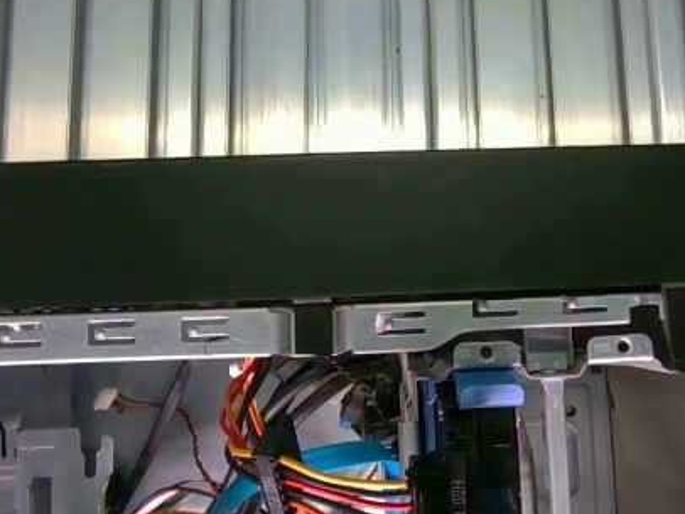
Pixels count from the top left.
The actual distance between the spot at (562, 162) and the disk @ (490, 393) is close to 0.061 m.
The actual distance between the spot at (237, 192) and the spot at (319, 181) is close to 0.020 m.
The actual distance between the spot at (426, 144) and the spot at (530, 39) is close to 0.081 m.
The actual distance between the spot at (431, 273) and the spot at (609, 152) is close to 0.054 m.
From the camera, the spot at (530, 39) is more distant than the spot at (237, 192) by 0.178 m.
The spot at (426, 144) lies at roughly 0.340 m from the camera.
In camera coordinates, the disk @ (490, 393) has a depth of 0.167 m.
